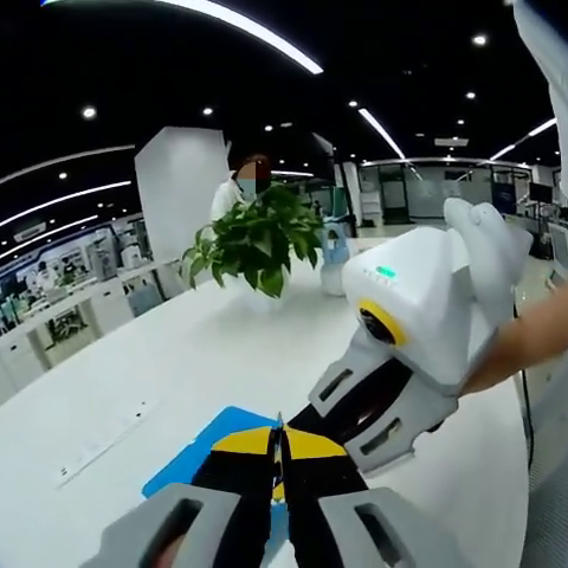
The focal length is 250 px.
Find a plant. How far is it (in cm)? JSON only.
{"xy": [250, 243], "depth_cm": 56.5}
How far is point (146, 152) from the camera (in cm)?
245.6
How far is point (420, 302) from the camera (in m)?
0.077
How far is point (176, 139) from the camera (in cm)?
233.9
